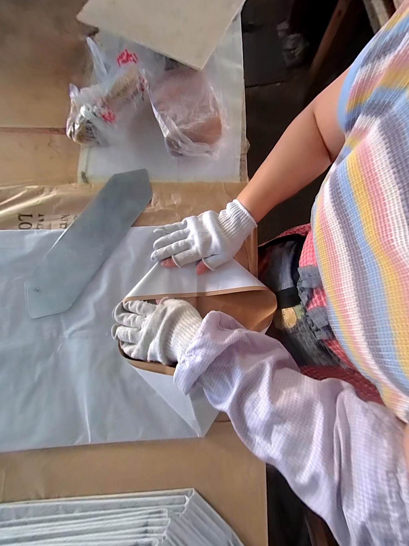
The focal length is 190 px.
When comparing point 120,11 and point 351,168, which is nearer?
point 351,168

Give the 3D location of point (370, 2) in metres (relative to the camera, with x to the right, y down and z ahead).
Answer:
(0.592, -0.964, 0.665)

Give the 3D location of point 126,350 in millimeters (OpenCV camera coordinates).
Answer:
(-125, 125, 300)

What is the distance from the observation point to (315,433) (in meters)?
0.169

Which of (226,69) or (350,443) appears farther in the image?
(226,69)

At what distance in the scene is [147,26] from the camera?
358 mm

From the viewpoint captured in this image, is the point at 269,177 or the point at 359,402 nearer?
the point at 359,402

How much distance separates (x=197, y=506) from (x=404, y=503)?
274mm

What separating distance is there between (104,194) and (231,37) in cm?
49.0

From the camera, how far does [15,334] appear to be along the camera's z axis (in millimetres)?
320

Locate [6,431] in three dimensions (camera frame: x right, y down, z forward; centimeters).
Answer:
(-30.8, 24.6, 29.0)

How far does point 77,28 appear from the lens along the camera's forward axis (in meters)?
0.481

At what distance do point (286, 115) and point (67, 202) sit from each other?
148.5cm

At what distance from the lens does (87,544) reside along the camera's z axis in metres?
0.232

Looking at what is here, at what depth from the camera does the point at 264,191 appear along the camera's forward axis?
0.301m

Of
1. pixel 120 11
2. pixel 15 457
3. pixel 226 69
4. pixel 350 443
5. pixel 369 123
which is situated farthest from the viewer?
pixel 226 69

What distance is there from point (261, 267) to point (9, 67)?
2.600 ft

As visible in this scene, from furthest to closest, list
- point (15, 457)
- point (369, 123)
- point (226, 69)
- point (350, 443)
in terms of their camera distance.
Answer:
1. point (226, 69)
2. point (15, 457)
3. point (369, 123)
4. point (350, 443)

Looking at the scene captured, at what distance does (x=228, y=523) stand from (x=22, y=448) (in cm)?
32.7

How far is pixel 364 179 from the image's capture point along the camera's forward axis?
0.185 metres

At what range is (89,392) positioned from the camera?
11.98 inches

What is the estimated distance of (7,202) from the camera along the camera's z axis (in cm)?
37.7

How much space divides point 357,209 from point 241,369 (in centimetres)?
20.7
